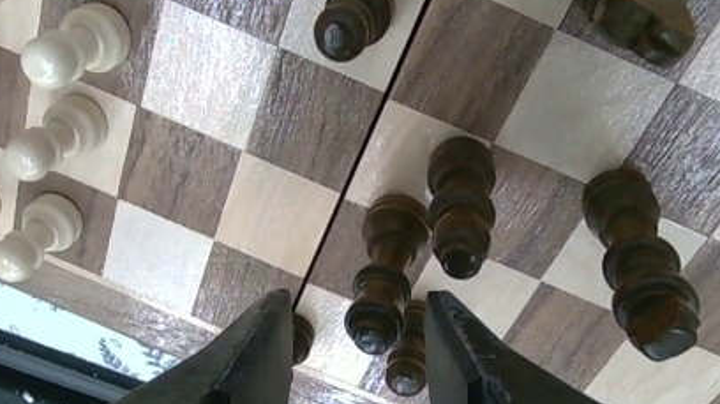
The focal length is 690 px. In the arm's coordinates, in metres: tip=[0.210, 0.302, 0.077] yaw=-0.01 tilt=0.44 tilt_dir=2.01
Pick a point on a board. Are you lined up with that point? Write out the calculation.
Board: at (567, 108)
Where the gripper would land: (353, 310)
Offset right in the image: about 0.043 m
Offset up in the image: about 0.034 m
Image right, in the arm's axes = (cos(yaw), sin(yaw)) = (cos(-0.01), sin(-0.01)) = (1.000, -0.010)
Image up, in the arm's axes = (-sin(yaw), cos(yaw)) = (0.010, 1.000)
Move = offset right * image right + offset up * image up = 0.043 * (1.000, -0.010) + 0.034 * (0.010, 1.000) = (0.043, 0.034) m
Goal = tip + move = (0.210, 0.302) + (0.043, 0.034) = (0.253, 0.336) m
Distance to move = sqrt(0.043^2 + 0.034^2) = 0.055 m
Lined up (within 0.02 m)? 0.055 >= 0.02, so no
